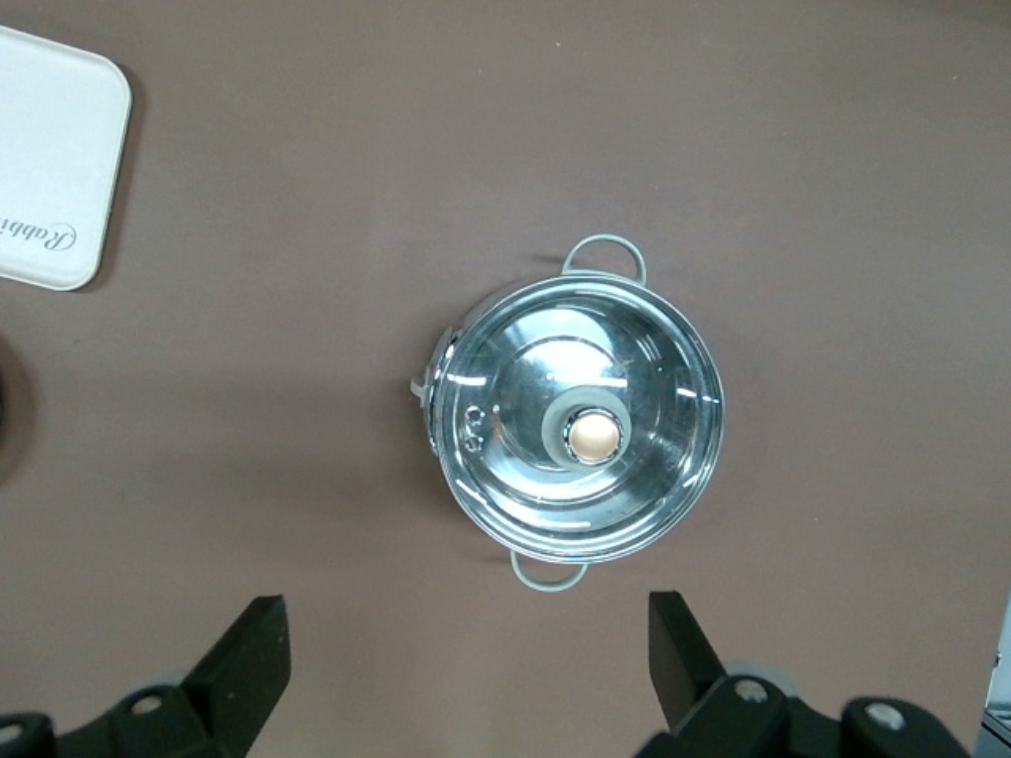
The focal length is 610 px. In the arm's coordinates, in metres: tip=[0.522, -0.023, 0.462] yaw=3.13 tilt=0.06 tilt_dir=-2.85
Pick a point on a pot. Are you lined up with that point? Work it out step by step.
Pot: pixel (574, 394)
Going straight down, the gripper lands at: (469, 411)
Gap right in the picture ≈ 0.081 m
Gap up in the picture ≈ 0.019 m
Picture right, in the arm's axes = (cos(yaw), sin(yaw)) = (cos(3.13), sin(3.13)) = (-1.000, 0.012)
Picture up, in the arm's axes = (-sin(yaw), cos(yaw)) = (-0.012, -1.000)
Move = gap right × picture right + gap up × picture up = 0.081 × (-1.000, 0.012) + 0.019 × (-0.012, -1.000) = (-0.081, -0.018) m
New position = tip + move = (0.522, -0.023) + (-0.081, -0.018) = (0.441, -0.041) m
Length of the move = √((-0.081)² + (-0.018)²) = 0.083 m
Lined up (within 0.02 m)? 0.083 ≥ 0.02, so no
